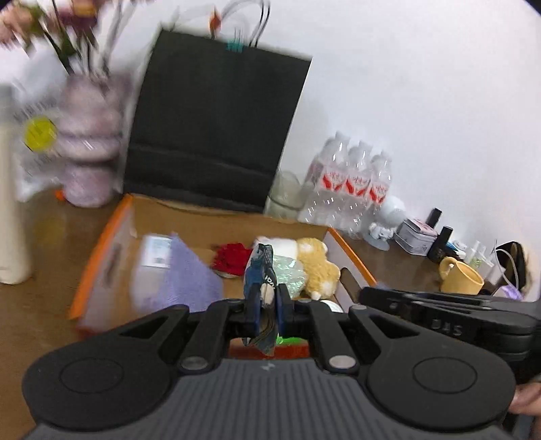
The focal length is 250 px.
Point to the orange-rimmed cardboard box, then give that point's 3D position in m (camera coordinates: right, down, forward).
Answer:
(98, 257), at (-0.163, 0.029, 0.200)

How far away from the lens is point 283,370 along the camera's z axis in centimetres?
5.6

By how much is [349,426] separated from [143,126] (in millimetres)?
414

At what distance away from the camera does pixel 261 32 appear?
372 millimetres

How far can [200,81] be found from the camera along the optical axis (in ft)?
1.067

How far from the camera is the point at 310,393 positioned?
0.156 ft

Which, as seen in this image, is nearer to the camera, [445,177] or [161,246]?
[161,246]

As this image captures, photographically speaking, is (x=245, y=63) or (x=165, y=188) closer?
(x=245, y=63)

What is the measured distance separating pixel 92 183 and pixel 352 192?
20.31 inches

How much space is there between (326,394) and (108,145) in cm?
43.8

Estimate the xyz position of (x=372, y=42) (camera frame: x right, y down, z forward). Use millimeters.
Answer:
(221, -399, 403)

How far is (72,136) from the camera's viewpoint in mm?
294

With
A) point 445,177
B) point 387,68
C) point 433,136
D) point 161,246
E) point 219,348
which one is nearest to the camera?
point 219,348

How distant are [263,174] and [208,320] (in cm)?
34.2

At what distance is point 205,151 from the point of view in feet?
1.234

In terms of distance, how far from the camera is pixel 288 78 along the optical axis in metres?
0.335

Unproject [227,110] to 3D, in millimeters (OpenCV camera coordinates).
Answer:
(-64, -179, 353)

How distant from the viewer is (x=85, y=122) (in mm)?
290
